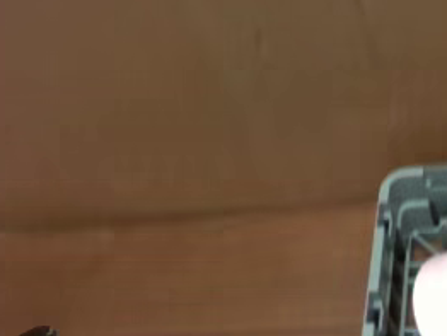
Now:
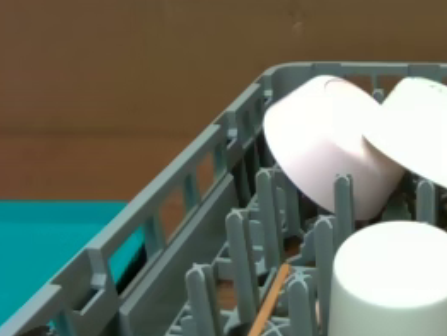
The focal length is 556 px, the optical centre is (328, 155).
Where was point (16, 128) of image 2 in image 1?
[129, 217]
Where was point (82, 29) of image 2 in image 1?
[170, 142]
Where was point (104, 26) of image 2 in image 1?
[192, 137]
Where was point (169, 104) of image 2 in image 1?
[272, 186]
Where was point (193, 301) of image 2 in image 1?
out of view
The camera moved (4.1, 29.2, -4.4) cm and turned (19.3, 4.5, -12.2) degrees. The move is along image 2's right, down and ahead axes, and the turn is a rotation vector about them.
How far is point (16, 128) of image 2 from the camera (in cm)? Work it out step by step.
Same point in image 1: (129, 217)
Lens distortion: small
With the camera's turn undone = (129, 217) rotated by (-19.3, -4.5, 12.2) degrees = (26, 370)
Shift in y = 370 − 128 = 242 px
Pixels from centre = 370 − 155 = 215 px
Depth = (focal length × move down − pixels from centre × move ahead) / shift = (556 × 29.2 − 215 × (-4.4)) / 242 = (16235.2 − (-946)) / 242 = 17181.2 / 242 = 71.0 cm
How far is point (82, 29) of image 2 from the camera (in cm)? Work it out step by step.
Same point in image 1: (170, 142)
Lens distortion: small
With the camera's turn undone = (170, 142) rotated by (-19.3, -4.5, 12.2) degrees = (100, 295)
Shift in y = 295 − 29 = 266 px
Pixels from centre = 295 − 155 = 140 px
Depth = (focal length × move down − pixels from centre × move ahead) / shift = (556 × 29.2 − 140 × (-4.4)) / 266 = (16235.2 − (-616)) / 266 = 16851.2 / 266 = 63.4 cm
